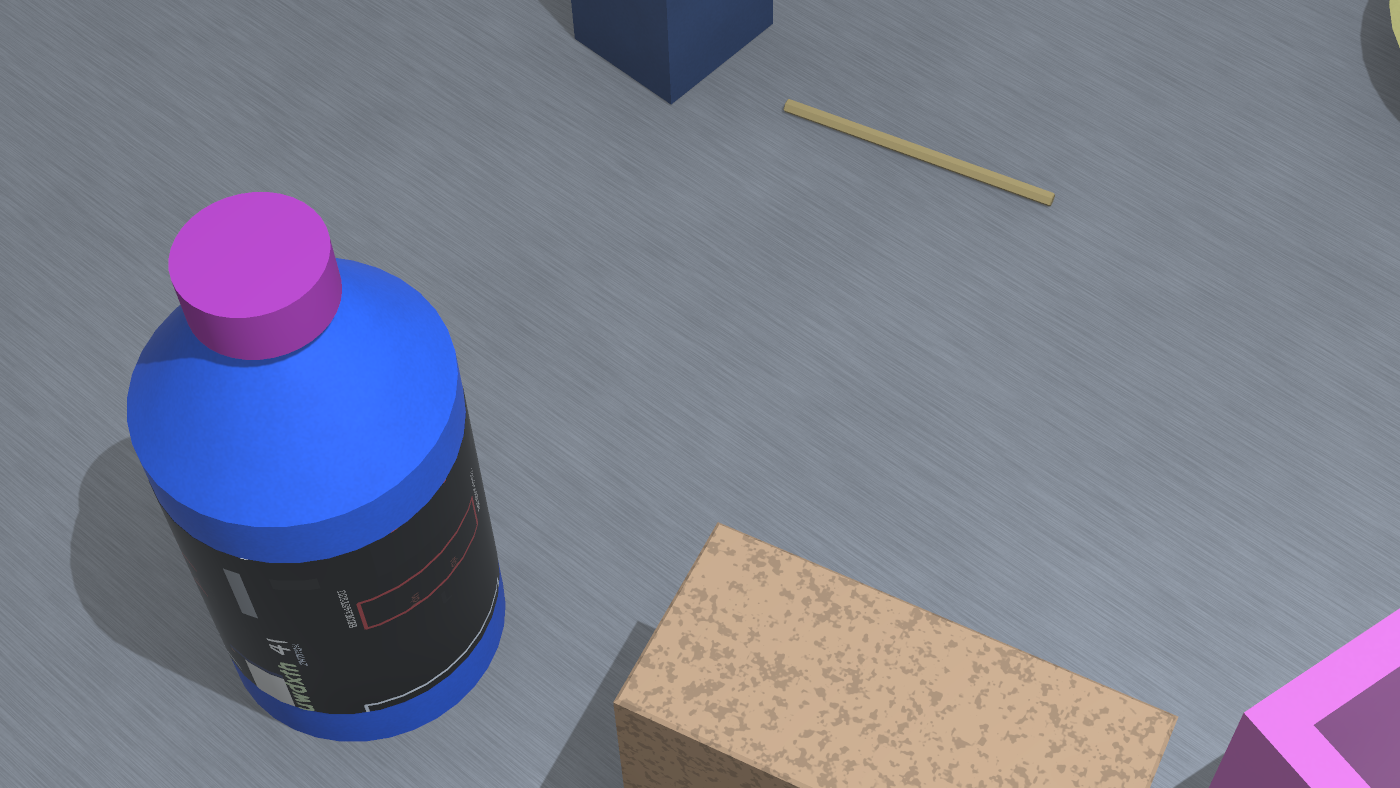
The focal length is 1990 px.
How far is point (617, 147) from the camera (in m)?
0.570
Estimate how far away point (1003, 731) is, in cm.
38.6
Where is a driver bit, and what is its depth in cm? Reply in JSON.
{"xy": [920, 152], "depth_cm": 56.2}
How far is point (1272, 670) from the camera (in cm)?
47.2
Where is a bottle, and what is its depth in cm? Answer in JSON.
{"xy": [319, 474], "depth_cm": 38.4}
